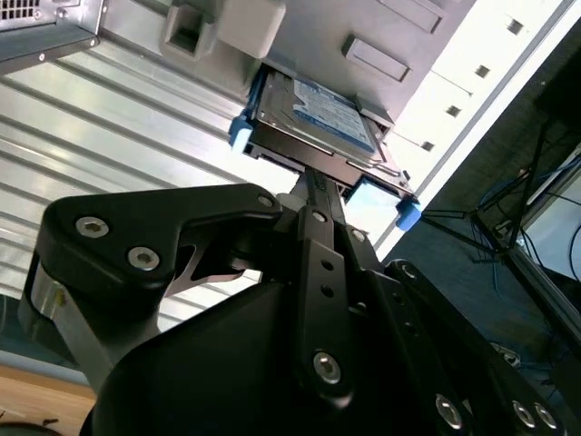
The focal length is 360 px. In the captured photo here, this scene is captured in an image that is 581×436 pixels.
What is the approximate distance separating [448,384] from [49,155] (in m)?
0.414

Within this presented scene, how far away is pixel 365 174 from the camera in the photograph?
20.2cm

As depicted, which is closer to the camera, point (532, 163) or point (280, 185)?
point (280, 185)

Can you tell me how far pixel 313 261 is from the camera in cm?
9.5

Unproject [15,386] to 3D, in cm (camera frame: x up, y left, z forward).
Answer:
(-38.1, 60.9, 79.2)

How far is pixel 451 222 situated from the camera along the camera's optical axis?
1.328 meters

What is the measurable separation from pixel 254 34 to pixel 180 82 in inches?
6.94

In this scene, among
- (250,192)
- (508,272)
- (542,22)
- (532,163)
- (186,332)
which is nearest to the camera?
(186,332)

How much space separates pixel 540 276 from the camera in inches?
39.76

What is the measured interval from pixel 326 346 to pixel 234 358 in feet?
0.059

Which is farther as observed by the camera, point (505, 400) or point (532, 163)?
point (532, 163)

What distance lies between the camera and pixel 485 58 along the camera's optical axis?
0.311 m

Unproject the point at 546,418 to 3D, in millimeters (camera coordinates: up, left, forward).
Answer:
(-46, -59, 81)

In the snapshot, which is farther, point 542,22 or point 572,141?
point 572,141

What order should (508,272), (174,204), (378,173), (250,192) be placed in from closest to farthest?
(174,204)
(250,192)
(378,173)
(508,272)

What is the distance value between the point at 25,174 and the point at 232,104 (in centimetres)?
23.7

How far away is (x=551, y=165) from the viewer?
121.6 cm

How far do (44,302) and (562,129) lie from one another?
1.457 m

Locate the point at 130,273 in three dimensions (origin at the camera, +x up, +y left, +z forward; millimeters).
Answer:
(-12, 31, 71)

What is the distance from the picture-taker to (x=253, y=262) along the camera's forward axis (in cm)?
11.3

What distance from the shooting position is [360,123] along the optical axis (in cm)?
27.2

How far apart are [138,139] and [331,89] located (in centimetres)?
19.4

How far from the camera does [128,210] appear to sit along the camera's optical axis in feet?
0.281
